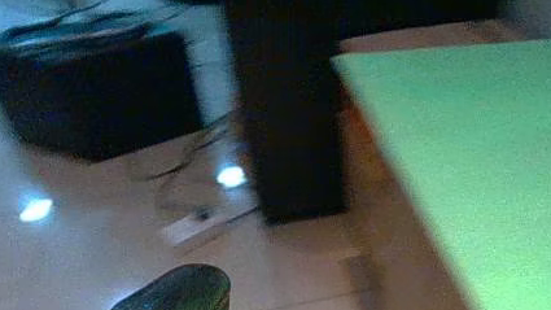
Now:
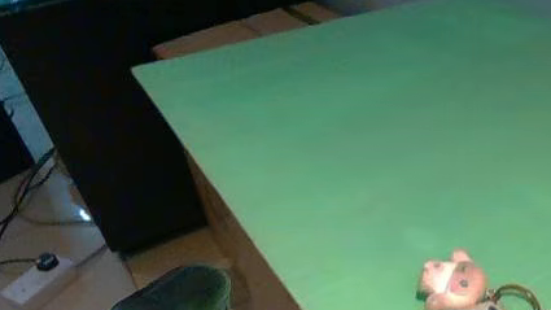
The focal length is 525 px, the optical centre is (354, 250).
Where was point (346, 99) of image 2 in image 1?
[531, 117]
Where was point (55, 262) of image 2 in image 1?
[209, 215]
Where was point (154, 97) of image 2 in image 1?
[353, 84]
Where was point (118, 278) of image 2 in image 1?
[258, 242]
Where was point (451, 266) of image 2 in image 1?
out of view
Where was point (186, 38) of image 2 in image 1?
[373, 36]
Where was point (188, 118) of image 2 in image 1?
[381, 108]
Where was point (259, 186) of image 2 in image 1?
[440, 180]
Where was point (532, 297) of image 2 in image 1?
out of view
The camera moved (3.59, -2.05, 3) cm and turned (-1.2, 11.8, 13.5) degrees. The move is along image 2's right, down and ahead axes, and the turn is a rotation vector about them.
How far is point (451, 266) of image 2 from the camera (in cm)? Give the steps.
Same point in image 1: out of view, so can't triangulate
Estimated depth ≈ 28.6 cm
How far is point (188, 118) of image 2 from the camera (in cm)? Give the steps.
Same point in image 1: (381, 108)
Lens distortion: small
With the camera's turn undone = (381, 108) rotated by (1.2, -11.8, -13.5) degrees = (237, 104)
Parallax in x = 237 - 188 = 49 px
Pixels from centre = 237 - 354 = -117 px
Depth = (focal length · move right - pixels from centre · move ahead) / parallax = (525 · 3.59 - (-117) · 3) / 49 = (1884.75 - (-351)) / 49 = 2235.75 / 49 = 45.6 cm
